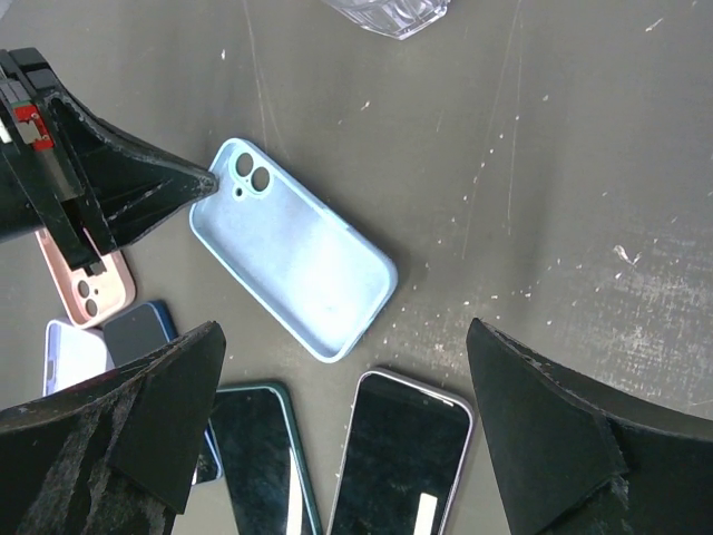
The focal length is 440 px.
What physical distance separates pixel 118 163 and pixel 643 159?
269 mm

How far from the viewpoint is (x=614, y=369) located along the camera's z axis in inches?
8.69

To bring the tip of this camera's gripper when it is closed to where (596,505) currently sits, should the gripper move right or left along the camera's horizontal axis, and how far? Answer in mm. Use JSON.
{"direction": "right", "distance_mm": 44}

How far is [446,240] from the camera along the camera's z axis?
0.813ft

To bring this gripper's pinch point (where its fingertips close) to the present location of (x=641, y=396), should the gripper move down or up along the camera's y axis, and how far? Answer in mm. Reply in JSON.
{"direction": "down", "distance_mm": 43}

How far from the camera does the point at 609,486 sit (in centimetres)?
6.7

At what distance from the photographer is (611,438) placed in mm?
67

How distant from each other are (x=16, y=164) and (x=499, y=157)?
0.747ft

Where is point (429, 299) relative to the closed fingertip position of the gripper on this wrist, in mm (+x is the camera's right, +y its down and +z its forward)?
(46, -4, 107)

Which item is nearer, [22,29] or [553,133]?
[553,133]

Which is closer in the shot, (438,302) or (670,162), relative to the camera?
(670,162)

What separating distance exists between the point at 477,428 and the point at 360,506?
95 mm

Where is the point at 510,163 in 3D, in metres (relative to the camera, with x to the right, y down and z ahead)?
(0.082, -0.057, 0.230)

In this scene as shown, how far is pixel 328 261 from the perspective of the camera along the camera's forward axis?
272mm

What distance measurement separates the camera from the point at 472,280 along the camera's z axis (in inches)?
9.62

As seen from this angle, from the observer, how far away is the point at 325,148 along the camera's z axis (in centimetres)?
27.1

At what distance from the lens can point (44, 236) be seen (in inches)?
14.93

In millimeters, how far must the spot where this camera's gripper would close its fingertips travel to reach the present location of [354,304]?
117

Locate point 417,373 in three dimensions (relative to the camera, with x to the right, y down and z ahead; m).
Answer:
(0.037, 0.062, 0.264)

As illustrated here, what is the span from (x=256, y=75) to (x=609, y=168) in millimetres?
218

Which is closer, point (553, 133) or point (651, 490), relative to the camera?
point (651, 490)

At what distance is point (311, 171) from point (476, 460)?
202 millimetres

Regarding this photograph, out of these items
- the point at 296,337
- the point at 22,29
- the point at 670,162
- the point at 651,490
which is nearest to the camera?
the point at 651,490

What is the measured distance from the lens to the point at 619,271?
0.215 m

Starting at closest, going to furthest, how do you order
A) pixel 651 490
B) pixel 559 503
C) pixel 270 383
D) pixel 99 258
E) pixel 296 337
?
pixel 651 490
pixel 559 503
pixel 99 258
pixel 296 337
pixel 270 383

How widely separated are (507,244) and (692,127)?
9.6 centimetres

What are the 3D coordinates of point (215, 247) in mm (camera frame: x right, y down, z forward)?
(-98, -16, 304)
